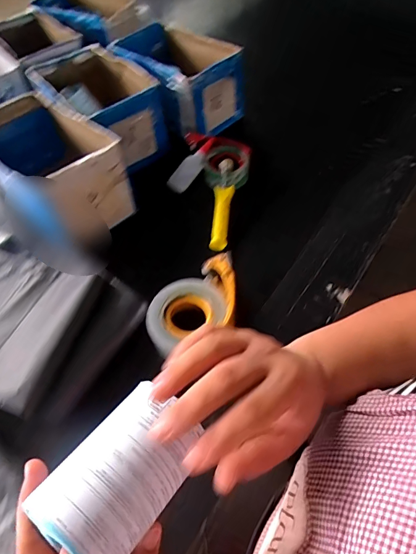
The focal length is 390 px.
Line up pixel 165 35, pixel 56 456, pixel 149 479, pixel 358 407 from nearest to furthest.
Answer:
pixel 149 479 → pixel 358 407 → pixel 56 456 → pixel 165 35

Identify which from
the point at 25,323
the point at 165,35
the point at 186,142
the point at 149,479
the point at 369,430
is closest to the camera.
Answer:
the point at 149,479

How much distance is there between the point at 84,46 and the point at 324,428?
3.015ft

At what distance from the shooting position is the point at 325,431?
317 millimetres

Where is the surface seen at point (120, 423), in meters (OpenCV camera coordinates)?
(-0.057, 0.096, 0.252)

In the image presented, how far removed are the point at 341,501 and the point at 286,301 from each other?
41.6 cm

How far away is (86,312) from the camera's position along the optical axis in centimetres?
59.0

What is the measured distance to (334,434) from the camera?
30.2 centimetres

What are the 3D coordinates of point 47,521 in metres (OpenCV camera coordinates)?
(-0.087, 0.133, 0.209)

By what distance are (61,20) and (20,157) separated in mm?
465

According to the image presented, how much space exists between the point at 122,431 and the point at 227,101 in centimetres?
77.2

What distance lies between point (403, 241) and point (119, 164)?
1068 mm

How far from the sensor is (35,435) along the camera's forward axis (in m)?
0.51

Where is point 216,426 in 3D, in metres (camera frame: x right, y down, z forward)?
(0.005, 0.088, 0.226)

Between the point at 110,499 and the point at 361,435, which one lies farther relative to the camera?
the point at 361,435

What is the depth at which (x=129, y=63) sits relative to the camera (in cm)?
78.9

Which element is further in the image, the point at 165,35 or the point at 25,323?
the point at 165,35

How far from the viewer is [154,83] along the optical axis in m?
0.75

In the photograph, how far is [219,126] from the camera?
863 millimetres

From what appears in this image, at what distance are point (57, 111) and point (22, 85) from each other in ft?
0.53

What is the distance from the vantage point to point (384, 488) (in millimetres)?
228

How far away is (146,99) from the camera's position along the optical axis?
725 millimetres

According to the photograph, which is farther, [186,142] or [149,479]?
[186,142]
